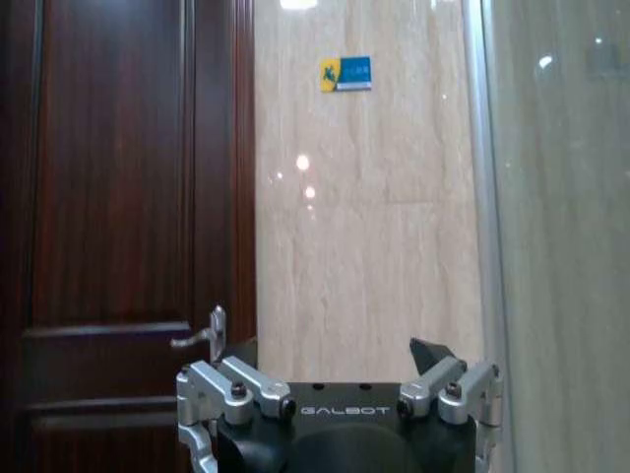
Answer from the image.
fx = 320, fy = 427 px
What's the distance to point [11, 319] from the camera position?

81.1 cm

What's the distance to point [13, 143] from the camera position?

85.3 cm

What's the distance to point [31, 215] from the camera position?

83.7 cm

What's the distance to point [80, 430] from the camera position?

78.3 cm

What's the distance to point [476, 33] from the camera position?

73.8 cm

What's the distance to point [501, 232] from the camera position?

69.0 cm

